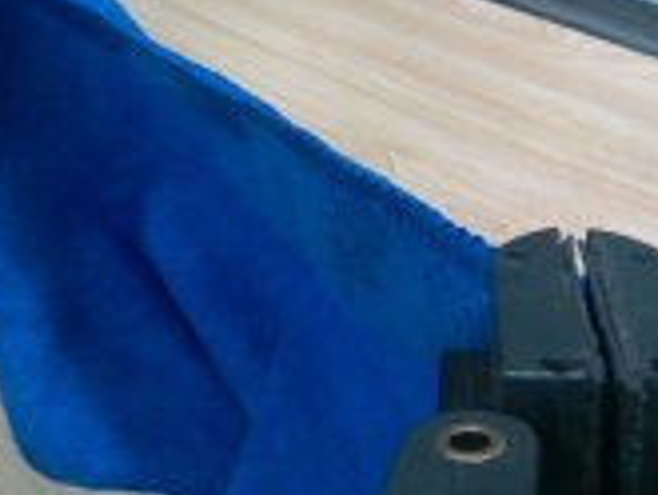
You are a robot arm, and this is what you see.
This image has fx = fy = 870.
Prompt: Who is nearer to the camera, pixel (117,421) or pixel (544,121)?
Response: pixel (117,421)

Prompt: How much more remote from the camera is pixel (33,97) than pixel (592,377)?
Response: approximately 20.0 centimeters

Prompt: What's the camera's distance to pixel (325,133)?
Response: approximately 49.5 centimeters

